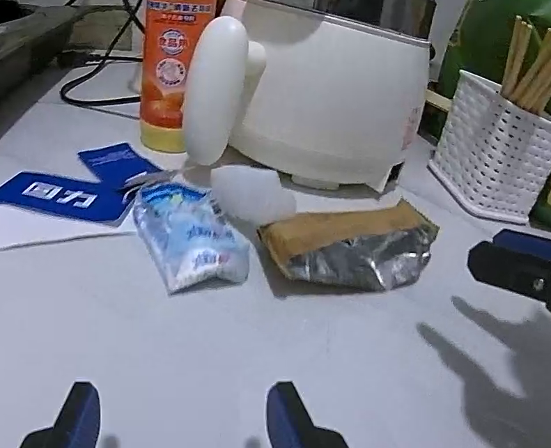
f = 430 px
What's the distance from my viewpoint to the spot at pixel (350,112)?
The spot at pixel (350,112) sits about 289 mm away.
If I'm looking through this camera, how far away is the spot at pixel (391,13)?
The spot at pixel (391,13) sits about 265 mm away.
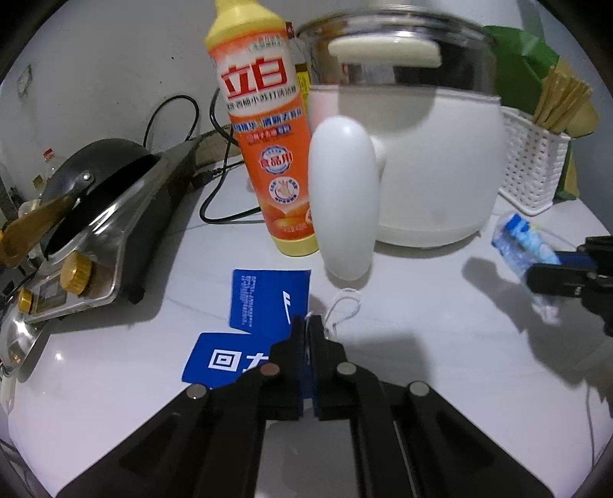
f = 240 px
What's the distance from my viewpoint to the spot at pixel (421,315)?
The spot at pixel (421,315) sits about 151 mm away.
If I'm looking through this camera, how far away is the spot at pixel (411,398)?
The spot at pixel (411,398) sits about 60 mm away.
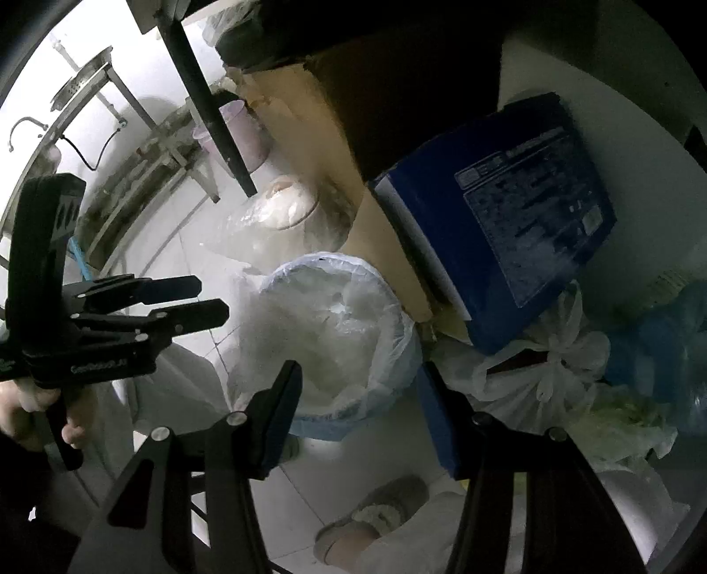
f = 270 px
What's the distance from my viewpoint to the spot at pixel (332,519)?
The spot at pixel (332,519) sits about 446 mm away.
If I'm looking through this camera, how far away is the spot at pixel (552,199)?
The spot at pixel (552,199) sits about 200 mm away.
